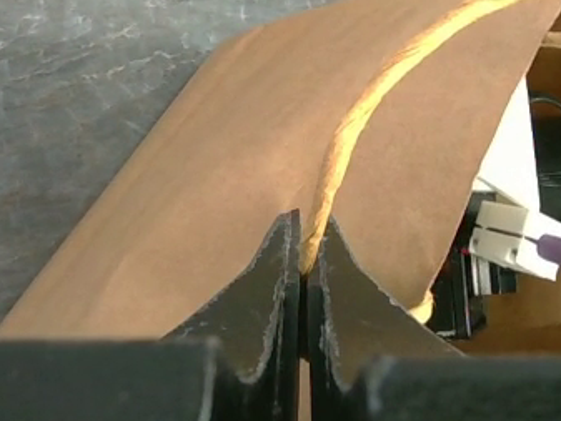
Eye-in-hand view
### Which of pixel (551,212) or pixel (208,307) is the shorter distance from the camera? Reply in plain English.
Looks like pixel (208,307).

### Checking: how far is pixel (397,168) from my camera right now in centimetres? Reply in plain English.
It's roughly 17.3 centimetres from the lens.

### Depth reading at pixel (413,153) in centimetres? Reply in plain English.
It's roughly 17.2 centimetres from the lens.

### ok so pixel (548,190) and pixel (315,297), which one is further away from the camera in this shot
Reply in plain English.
It's pixel (548,190).

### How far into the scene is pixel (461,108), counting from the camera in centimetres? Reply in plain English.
Roughly 16.8 centimetres.

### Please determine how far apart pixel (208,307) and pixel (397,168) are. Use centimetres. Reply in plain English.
approx 9.2 centimetres

